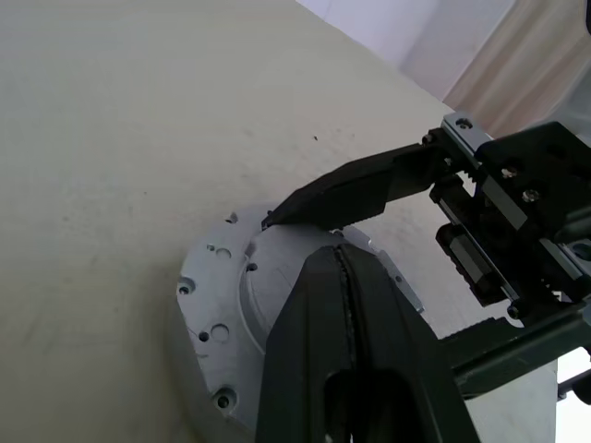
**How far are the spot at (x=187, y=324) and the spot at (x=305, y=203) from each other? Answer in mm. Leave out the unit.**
56

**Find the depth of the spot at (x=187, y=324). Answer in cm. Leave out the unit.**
10

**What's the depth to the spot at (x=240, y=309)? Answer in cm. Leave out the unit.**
10

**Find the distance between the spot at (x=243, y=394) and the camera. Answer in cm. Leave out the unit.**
9

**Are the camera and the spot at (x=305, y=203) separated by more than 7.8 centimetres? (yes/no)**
Yes.

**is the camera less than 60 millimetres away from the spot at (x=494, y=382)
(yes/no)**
No.

